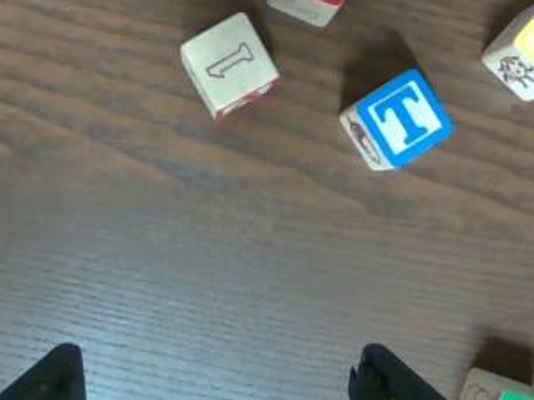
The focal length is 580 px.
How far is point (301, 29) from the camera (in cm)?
25.8
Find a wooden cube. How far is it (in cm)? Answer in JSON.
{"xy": [228, 62], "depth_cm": 22.6}
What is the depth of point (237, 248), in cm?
25.6
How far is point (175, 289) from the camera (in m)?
0.256
